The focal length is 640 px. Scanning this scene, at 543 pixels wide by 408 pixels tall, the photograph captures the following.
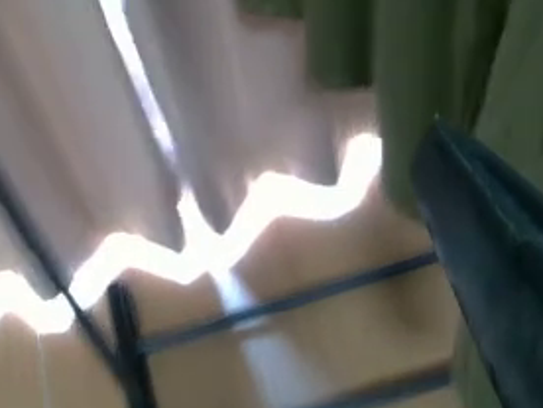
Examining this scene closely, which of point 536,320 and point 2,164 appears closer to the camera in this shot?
point 536,320

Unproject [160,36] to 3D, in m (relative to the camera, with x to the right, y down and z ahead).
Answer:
(-0.123, -0.185, 0.697)

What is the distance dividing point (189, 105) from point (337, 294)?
0.336 metres

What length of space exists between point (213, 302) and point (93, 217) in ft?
0.735

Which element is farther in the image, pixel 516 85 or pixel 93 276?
pixel 93 276

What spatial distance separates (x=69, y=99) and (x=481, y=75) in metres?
0.528

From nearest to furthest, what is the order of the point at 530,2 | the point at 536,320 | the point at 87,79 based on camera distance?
1. the point at 536,320
2. the point at 530,2
3. the point at 87,79

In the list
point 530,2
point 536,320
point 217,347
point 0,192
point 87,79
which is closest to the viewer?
point 536,320

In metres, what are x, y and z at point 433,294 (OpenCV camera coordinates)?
(0.205, 0.117, 0.917)

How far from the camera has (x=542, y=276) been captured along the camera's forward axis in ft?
0.388

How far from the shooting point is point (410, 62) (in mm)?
407

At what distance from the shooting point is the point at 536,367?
0.389 feet

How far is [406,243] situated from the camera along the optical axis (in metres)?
0.963

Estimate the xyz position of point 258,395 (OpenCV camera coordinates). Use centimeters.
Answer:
(-2.1, 24.7, 86.1)

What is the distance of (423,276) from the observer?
3.061 ft

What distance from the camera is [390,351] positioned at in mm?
878

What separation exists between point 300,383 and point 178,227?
0.278 m

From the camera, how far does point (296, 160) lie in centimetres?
98.4

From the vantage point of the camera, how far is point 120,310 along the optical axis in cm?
94.6

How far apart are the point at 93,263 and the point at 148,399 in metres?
0.249

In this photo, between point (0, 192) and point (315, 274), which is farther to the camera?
point (315, 274)

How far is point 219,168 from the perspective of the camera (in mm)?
918

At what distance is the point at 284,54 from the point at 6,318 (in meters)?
0.590
